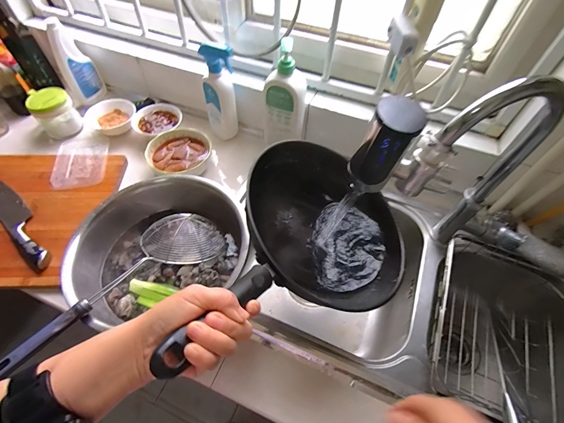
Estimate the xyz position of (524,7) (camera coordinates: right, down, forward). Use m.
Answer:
(0.430, -0.359, 0.529)

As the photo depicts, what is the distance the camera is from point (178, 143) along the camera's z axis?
754 mm

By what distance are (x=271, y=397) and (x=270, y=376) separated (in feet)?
0.098

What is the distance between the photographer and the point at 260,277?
1.100 ft

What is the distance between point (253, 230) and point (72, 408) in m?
0.252

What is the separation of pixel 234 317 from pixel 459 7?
2.032ft

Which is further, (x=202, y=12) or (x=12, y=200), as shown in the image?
(x=202, y=12)

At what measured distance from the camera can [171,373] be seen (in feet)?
0.745

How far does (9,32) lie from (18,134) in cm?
27.6

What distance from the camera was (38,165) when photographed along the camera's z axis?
718 mm

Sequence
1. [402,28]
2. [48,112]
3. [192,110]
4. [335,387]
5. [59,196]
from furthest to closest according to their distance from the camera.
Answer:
[192,110], [48,112], [59,196], [402,28], [335,387]

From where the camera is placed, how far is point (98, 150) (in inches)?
29.65

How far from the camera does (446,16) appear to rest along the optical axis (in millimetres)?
523

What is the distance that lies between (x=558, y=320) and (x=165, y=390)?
1.222 m

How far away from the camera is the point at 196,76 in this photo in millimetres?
893

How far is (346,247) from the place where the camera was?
553mm

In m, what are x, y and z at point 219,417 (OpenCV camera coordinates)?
(-0.228, 0.752, 1.042)

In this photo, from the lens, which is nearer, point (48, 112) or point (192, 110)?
point (48, 112)

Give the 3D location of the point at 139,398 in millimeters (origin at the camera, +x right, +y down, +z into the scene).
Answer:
(-544, 716, 1089)

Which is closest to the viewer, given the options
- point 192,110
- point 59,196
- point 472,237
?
point 472,237

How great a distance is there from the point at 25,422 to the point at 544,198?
2.794ft

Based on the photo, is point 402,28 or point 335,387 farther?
point 402,28

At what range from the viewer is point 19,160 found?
723 millimetres
